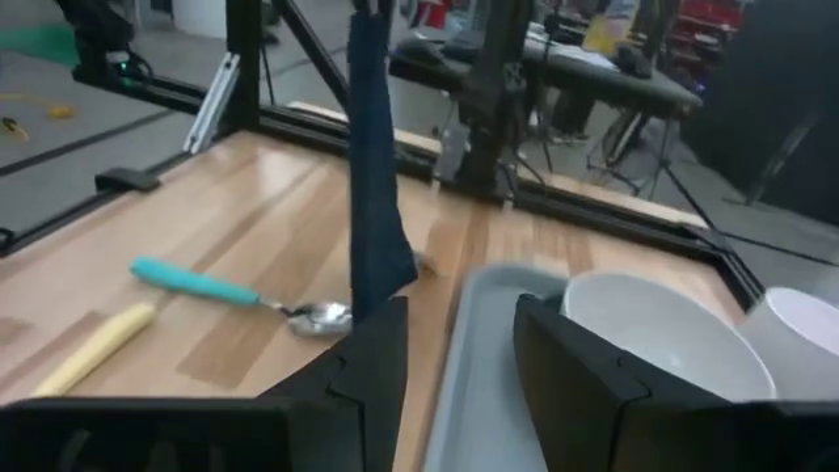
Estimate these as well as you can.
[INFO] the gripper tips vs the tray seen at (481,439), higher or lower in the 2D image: higher
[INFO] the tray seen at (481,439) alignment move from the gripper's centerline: 3 centimetres right, then 19 centimetres down
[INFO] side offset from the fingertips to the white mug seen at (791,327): 29 centimetres right
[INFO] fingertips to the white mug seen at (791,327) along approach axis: 20 centimetres
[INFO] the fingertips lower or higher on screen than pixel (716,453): higher
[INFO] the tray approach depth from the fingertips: 14 centimetres
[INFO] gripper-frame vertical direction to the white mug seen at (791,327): down
